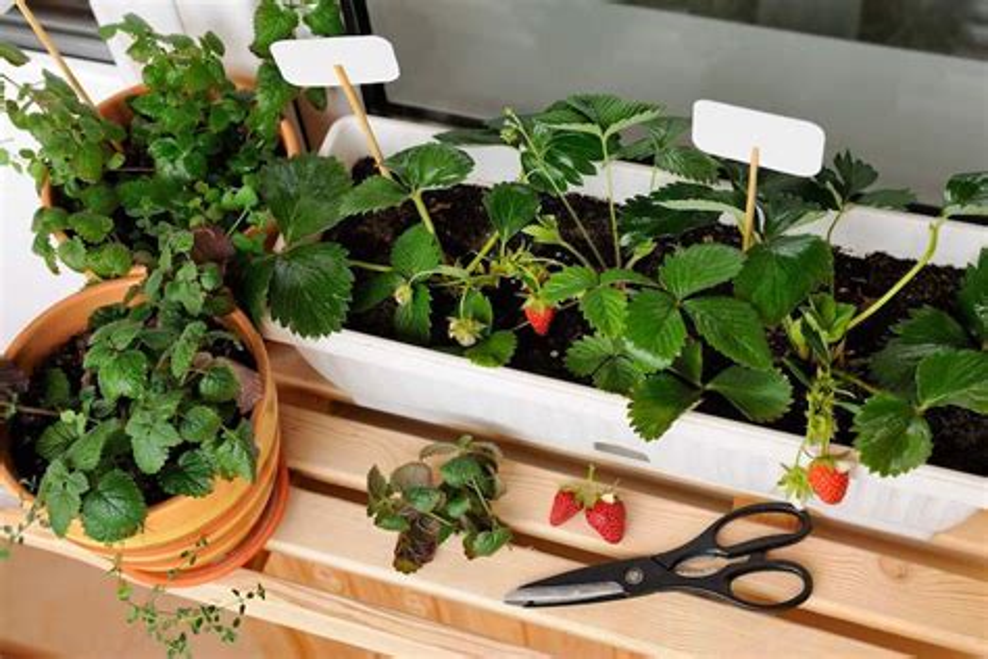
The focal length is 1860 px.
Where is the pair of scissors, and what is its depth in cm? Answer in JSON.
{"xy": [682, 572], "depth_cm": 117.2}
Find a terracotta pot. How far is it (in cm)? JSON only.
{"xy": [126, 117], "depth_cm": 130.6}
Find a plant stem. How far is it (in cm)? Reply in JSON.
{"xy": [557, 190], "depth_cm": 115.3}
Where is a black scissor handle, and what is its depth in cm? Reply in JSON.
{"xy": [745, 547], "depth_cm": 116.1}
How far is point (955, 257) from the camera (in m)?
1.19
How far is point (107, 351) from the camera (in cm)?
108.1
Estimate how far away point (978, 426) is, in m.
1.12
